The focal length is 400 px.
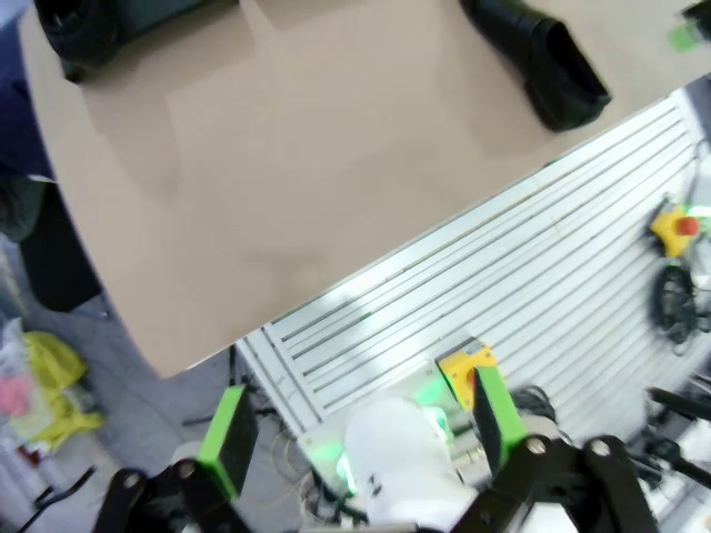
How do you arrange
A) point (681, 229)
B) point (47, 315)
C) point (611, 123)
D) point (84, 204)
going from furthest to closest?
point (47, 315) → point (681, 229) → point (611, 123) → point (84, 204)

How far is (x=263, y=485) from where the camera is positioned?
134.3 centimetres

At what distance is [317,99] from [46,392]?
1.406 m

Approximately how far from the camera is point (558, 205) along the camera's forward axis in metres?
0.613

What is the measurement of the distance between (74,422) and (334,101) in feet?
4.649

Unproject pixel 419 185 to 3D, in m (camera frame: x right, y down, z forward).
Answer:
(0.067, -0.098, 0.442)

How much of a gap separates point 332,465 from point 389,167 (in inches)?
17.48

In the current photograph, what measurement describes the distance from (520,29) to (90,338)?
1563 mm

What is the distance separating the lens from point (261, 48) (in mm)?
406

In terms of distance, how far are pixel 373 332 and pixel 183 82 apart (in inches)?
16.75

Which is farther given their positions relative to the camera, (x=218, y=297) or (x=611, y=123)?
(x=611, y=123)

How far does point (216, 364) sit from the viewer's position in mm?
1316

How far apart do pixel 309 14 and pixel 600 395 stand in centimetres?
79.7

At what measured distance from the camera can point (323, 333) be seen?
1.905 ft

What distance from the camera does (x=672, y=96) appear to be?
63.6cm

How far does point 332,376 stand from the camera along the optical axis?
23.07 inches

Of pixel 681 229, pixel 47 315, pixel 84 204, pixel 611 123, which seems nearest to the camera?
pixel 84 204

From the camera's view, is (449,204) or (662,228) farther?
(662,228)

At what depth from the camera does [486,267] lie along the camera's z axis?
1.984 ft

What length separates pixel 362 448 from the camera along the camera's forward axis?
19.88 inches

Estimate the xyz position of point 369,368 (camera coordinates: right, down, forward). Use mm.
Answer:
(14, 142, 592)

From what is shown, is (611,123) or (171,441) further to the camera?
(171,441)

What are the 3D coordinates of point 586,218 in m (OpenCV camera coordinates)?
(0.394, -0.096, 0.621)
